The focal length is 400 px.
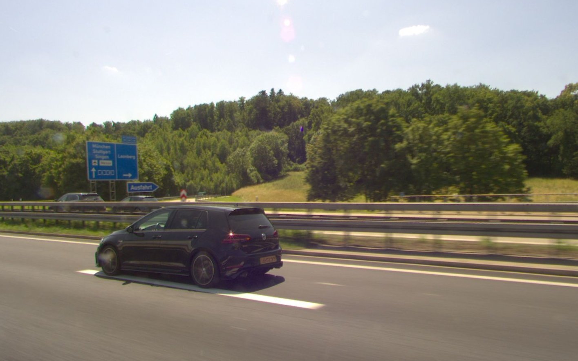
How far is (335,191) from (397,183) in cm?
767

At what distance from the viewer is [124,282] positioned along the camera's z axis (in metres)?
7.68

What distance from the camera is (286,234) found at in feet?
21.3

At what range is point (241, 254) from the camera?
259 inches

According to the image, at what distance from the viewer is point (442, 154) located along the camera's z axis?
31.3m

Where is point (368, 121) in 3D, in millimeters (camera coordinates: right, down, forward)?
(6820, -4860, 33992)

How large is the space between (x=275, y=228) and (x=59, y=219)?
1993cm

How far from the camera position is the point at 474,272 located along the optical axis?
27.3ft

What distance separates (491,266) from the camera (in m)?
8.75

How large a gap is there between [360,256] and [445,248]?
2.40 metres

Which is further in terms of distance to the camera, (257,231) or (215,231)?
(215,231)

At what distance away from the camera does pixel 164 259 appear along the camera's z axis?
759cm

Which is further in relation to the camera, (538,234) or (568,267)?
(538,234)

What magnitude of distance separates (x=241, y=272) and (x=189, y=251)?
3.85 ft

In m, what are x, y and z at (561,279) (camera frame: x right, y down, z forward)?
(5.24, 1.84, 7.42)

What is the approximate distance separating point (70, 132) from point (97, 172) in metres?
28.7

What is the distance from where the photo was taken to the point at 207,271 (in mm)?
6904

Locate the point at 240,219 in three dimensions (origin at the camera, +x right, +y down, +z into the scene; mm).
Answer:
(-832, 643, 6934)

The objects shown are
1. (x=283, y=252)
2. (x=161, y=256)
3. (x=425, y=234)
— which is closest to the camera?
(x=283, y=252)

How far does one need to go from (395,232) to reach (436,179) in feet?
72.4

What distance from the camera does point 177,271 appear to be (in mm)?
7391

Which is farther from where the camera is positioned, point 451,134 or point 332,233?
point 451,134

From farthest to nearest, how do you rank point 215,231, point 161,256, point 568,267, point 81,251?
1. point 81,251
2. point 568,267
3. point 161,256
4. point 215,231
